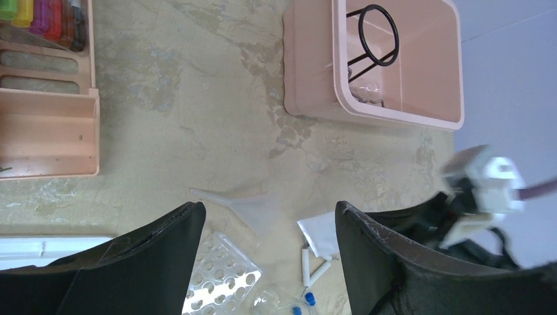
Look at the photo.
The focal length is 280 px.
The z-distance from the camera to the spot at [462, 92] is 45.7 cm.
Of the spot at [23, 82] and the spot at [248, 104], the one sitting further away is the spot at [248, 104].
The range offset of the spot at [182, 36] beyond the spot at [489, 170] is 15.1 cm.
Of the spot at [345, 38] and the spot at [238, 132], the more remote from the camera is the spot at [238, 132].
